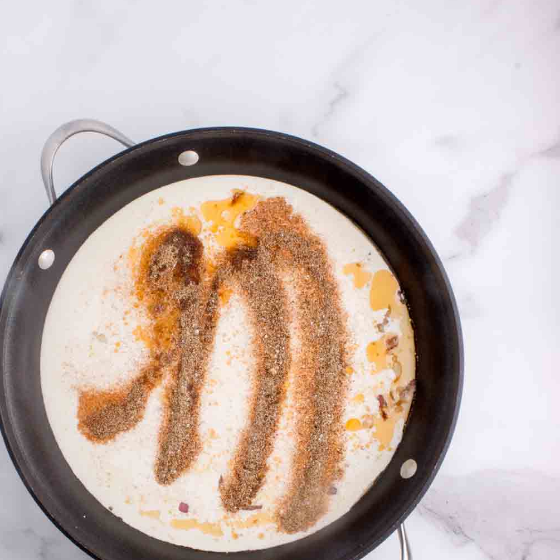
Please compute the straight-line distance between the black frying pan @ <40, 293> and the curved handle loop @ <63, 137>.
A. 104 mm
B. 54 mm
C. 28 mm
A
